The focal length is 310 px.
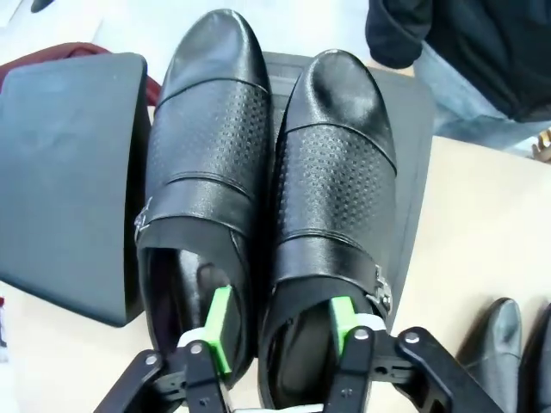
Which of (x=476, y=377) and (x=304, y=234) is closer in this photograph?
(x=304, y=234)

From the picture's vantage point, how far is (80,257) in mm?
255

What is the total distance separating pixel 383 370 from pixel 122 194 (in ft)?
0.77

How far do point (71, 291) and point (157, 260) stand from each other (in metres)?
0.18

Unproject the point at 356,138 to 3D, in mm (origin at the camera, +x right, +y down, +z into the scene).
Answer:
(45, -40, 168)

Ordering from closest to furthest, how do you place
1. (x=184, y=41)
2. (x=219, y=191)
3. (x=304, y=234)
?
1. (x=304, y=234)
2. (x=219, y=191)
3. (x=184, y=41)

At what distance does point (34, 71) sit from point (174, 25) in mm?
1417

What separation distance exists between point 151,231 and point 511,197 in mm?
400

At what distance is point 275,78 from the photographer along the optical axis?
225 mm

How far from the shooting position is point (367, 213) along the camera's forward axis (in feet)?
0.47

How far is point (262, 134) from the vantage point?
18.6 centimetres

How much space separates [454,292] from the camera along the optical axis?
30.9 cm

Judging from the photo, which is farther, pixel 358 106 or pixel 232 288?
pixel 358 106

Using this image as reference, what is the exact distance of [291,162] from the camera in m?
0.17

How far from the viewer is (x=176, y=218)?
150 mm

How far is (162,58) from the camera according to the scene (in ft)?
4.39

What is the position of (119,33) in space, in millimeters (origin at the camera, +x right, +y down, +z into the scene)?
(-879, -990, 1395)
